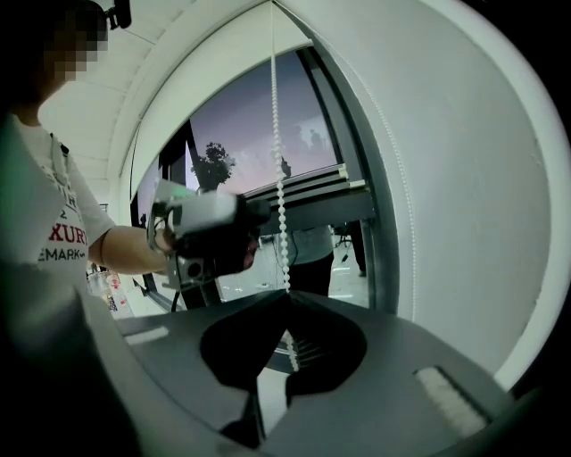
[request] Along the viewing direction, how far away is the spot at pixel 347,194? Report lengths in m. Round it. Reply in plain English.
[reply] In camera coordinates, the spot at pixel 347,194 has a depth of 0.29 m.
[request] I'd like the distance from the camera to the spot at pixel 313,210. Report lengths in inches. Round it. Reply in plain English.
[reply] The spot at pixel 313,210 sits 13 in from the camera.
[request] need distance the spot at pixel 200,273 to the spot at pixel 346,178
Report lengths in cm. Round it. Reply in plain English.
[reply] Taking depth into account, the spot at pixel 200,273 and the spot at pixel 346,178 are 32 cm apart.
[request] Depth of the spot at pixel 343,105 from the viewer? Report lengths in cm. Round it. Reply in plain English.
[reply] The distance between the lens and the spot at pixel 343,105 is 24 cm.
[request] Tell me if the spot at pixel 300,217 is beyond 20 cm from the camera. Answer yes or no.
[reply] Yes.
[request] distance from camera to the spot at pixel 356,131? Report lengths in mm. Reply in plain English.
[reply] The depth of the spot at pixel 356,131 is 232 mm.
